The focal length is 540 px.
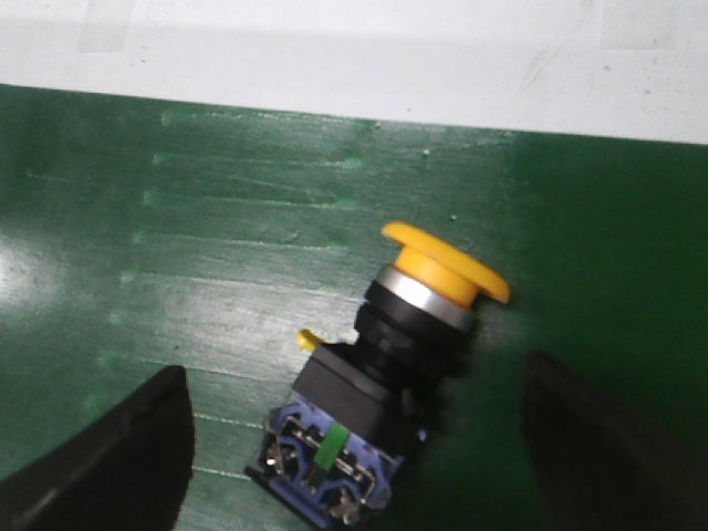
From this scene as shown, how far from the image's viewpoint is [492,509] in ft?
0.508

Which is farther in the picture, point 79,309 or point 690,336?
point 79,309

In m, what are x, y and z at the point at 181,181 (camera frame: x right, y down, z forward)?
(-0.062, -0.026, 0.202)

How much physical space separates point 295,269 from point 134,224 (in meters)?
0.066

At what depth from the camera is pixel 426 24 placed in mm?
265

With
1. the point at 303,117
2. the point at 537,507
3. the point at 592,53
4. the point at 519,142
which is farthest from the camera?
the point at 592,53

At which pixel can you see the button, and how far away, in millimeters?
[412, 333], 147 millimeters

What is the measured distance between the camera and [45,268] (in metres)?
0.208

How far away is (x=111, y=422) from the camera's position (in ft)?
0.293

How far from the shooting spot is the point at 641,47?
235 millimetres

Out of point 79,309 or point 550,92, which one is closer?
point 79,309

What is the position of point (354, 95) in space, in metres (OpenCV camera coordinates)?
(0.002, -0.074, 0.259)

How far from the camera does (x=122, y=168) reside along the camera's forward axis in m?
0.210

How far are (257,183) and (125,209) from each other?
5.3 cm

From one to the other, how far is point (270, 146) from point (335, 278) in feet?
0.180

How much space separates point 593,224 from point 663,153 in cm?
2.9

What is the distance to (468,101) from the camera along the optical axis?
24.7 centimetres

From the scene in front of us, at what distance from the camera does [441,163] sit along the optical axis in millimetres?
179
